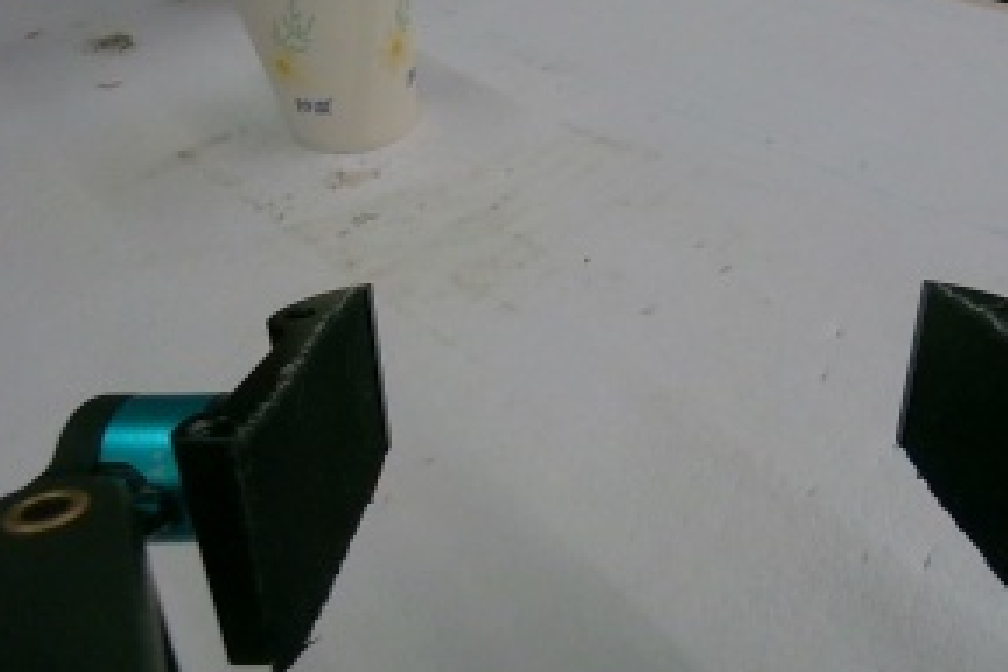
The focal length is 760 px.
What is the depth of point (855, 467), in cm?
18.6
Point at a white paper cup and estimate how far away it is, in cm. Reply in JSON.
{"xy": [323, 1], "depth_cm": 25.9}
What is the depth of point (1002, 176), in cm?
27.9
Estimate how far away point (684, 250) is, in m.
0.251
